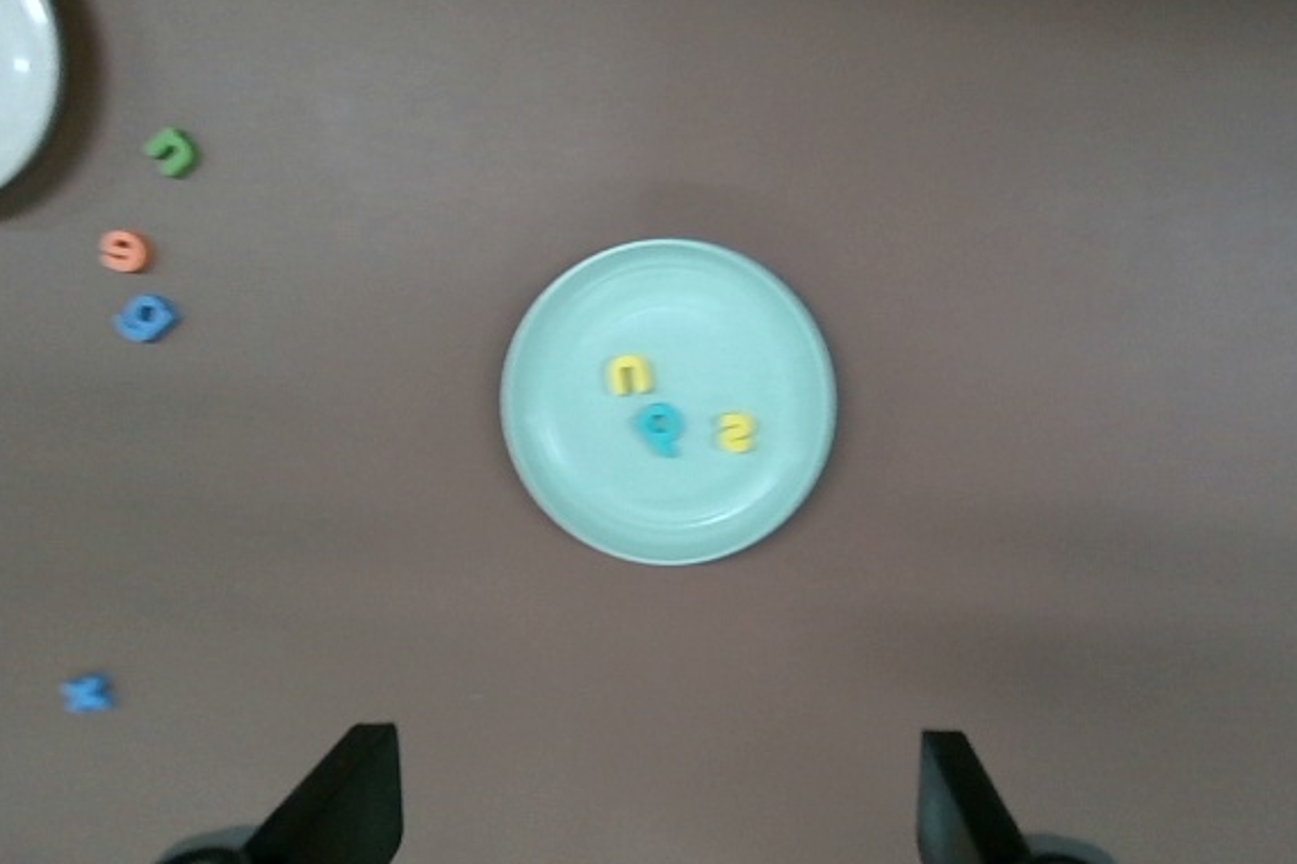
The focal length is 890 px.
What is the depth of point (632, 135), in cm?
53.5
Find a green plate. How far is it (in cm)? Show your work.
Location: (666, 372)
Opposite edges: (502, 402), (835, 402)
Span in the image = 835 - 502 = 333 px
Real span ~ 20.3 cm
Distance = focal length * real span / span in the image = 890 * 20.3 / 333 = 54.3 cm
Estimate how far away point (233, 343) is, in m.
0.567
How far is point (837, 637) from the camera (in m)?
0.576
